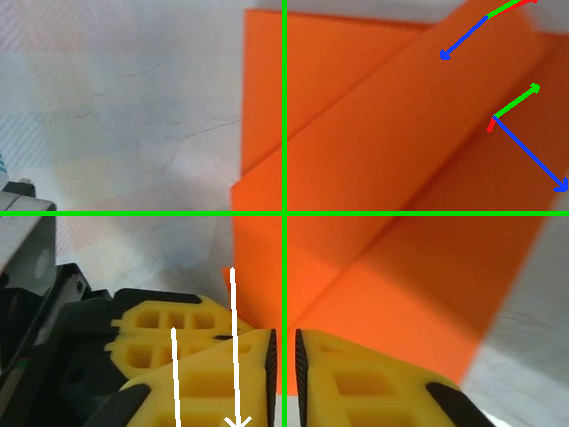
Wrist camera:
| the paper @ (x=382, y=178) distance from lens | 9.5 centimeters. |
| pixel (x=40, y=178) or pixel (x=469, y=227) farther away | Pixel (x=40, y=178). |
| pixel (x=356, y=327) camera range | 11.8 centimeters. |
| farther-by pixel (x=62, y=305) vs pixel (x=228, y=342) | 8.2 centimeters. |
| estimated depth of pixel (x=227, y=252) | 16.3 centimeters. |
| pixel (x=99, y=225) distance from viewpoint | 28.3 centimeters. |
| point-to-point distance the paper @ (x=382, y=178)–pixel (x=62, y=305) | 15.5 centimeters. |
